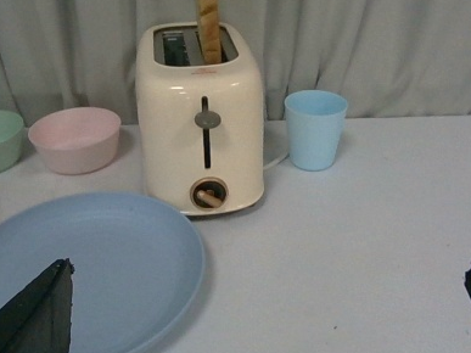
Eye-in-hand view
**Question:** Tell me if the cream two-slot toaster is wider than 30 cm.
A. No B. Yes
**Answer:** A

